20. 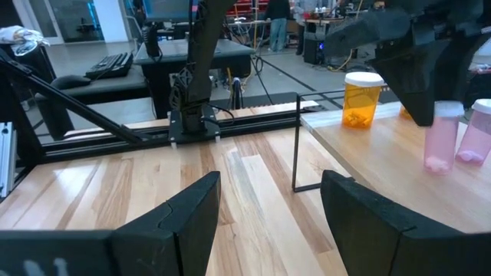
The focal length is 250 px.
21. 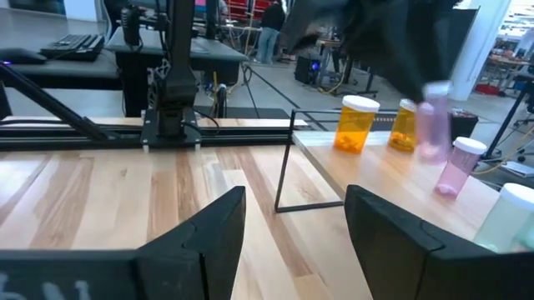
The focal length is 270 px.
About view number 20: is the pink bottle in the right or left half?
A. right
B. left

A.

